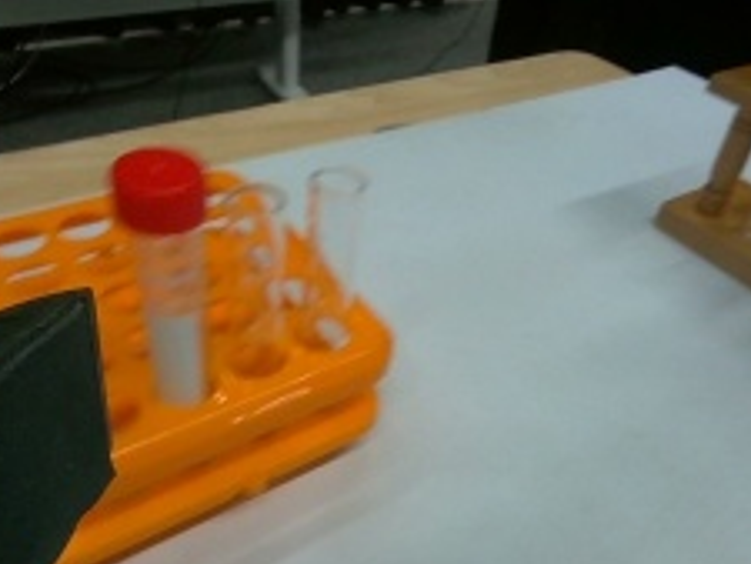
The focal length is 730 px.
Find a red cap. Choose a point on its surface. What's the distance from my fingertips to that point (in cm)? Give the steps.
Where the fingertips would meet: at (452, 339), depth: about 11.4 cm
Red cap: at (158, 175), depth: about 15.3 cm
Forward = object depth - fingertip depth = 15.3 - 11.4 = 3.9 cm
Right of the fingertips: about -5.9 cm
Down from the fingertips: about -3.2 cm
Straight-line distance = sqrt(forward^2 + right^2 + down^2) = sqrt(3.9^2 + (-5.9)^2 + (-3.2)^2) = 7.8 cm
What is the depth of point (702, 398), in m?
0.289
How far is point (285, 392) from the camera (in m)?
0.210
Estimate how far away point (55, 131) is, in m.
1.638
